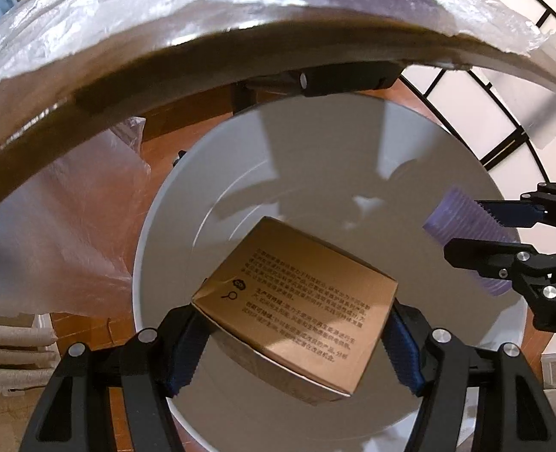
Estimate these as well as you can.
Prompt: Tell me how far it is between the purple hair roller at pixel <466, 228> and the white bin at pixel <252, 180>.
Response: about 14.8 cm

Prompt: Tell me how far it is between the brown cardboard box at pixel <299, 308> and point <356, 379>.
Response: about 2.7 cm

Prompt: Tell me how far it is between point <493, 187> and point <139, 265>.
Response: about 25.5 cm

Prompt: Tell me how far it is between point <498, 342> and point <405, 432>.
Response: about 10.6 cm

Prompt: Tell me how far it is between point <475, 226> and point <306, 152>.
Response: about 13.0 cm

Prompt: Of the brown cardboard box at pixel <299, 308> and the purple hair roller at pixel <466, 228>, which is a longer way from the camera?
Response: the purple hair roller

